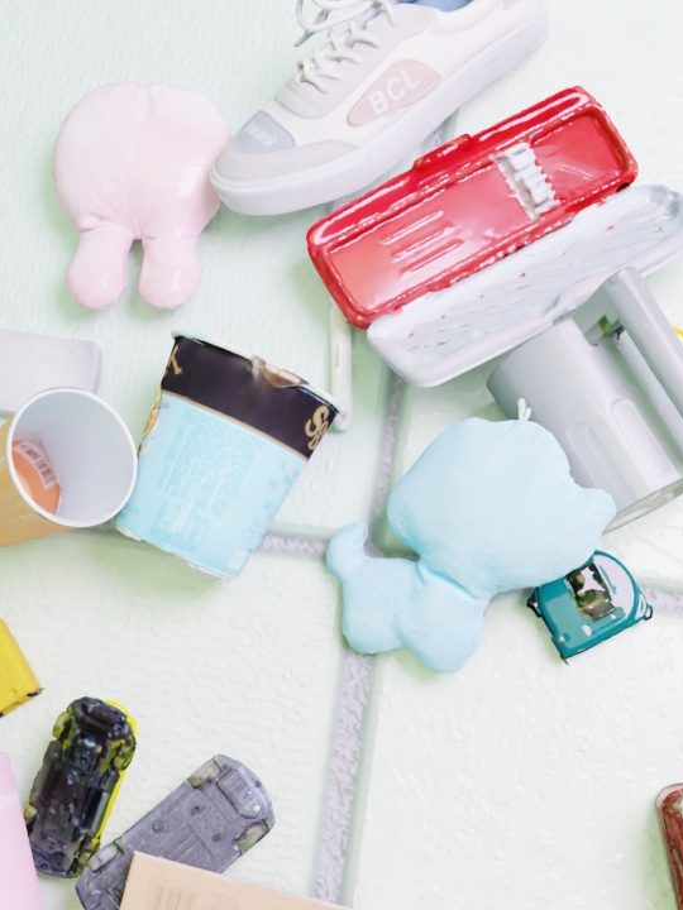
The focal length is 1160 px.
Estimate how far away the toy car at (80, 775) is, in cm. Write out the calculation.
Endpoints: (106, 700), (43, 874)
Actual span ≈ 10.7 cm
Apparent span = √((106 - 43)² + (874 - 700)²) = 185 px
Distance from the camera = focal length · actual span / apparent span = 1160 · 10.7 / 185 = 67.1 cm
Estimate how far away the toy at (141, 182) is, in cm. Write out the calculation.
Endpoints: (160, 83), (160, 309)
Actual span ≈ 14.6 cm
Apparent span = 309 - 83 = 226 px
Distance from the camera = focal length · actual span / apparent span = 1160 · 14.6 / 226 = 74.9 cm
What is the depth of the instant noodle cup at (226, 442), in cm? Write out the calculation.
Endpoints: (262, 359), (168, 554)
Actual span ≈ 12.5 cm
Apparent span = √((262 - 168)² + (554 - 359)²) = 216 px
Distance from the camera = focal length · actual span / apparent span = 1160 · 12.5 / 216 = 67.1 cm
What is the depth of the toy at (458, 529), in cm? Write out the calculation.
Endpoints: (350, 648), (562, 448)
Actual span ≈ 15.9 cm
Apparent span = √((562 - 350)² + (648 - 448)²) = 291 px
Distance from the camera = focal length · actual span / apparent span = 1160 · 15.9 / 291 = 63.4 cm
